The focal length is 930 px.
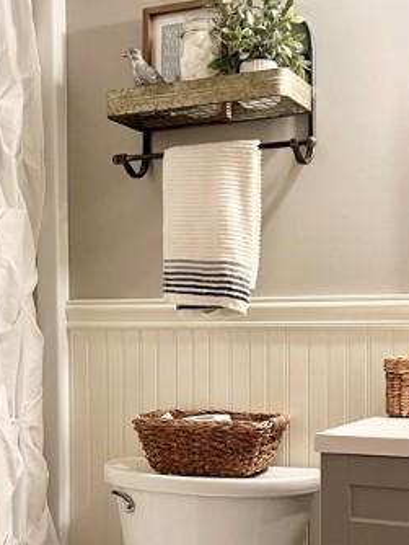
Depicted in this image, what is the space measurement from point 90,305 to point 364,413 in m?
0.71

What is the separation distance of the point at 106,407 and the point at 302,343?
1.71ft

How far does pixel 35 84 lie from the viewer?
7.11 feet

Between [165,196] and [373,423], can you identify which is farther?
[165,196]

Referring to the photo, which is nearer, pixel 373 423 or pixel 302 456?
pixel 373 423

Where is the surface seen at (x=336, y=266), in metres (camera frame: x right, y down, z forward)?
(0.27, -0.01, 1.94)

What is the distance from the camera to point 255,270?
193 cm

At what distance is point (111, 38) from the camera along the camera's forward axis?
88.0 inches

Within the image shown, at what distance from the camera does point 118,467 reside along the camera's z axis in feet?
6.26

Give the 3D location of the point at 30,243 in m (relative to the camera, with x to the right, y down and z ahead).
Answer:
(-0.39, -0.06, 2.11)

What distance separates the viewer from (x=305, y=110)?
194cm

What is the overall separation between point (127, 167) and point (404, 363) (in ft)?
2.65

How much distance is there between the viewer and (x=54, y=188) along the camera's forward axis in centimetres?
223

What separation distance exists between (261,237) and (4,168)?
57cm

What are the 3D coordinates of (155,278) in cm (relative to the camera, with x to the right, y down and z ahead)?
(-11, 1, 215)

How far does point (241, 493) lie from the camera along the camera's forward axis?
68.5 inches

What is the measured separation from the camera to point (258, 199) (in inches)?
76.7

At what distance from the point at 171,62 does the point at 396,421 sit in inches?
37.3

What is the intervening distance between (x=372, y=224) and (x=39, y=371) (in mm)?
809

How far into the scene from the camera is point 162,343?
211cm
